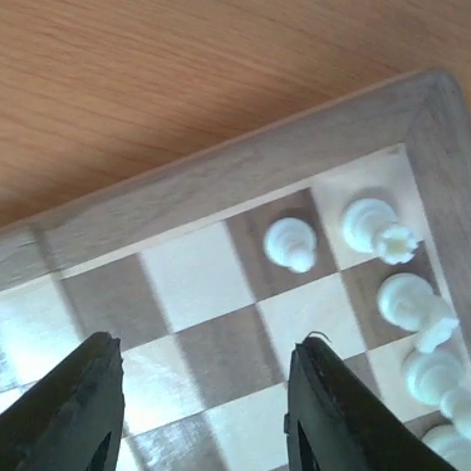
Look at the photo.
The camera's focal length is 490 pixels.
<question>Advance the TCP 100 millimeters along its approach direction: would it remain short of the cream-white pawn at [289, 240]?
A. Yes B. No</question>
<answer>B. No</answer>
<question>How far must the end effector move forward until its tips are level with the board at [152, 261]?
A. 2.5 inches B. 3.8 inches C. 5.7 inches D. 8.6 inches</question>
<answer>A. 2.5 inches</answer>
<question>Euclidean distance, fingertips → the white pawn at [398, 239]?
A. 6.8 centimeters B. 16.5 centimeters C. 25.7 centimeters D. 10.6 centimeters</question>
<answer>A. 6.8 centimeters</answer>
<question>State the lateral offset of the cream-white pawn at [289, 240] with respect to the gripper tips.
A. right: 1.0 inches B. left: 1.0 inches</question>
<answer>A. right: 1.0 inches</answer>
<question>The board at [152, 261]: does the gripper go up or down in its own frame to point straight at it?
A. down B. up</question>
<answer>A. down</answer>
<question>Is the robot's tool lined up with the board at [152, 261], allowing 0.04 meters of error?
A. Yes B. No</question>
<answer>A. Yes</answer>
